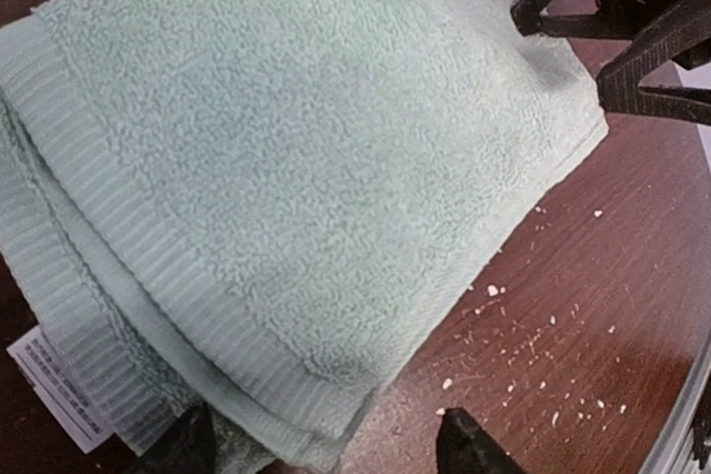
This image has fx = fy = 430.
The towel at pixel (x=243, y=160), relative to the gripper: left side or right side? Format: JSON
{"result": "left"}
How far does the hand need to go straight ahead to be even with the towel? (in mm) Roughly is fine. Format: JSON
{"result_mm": 29}
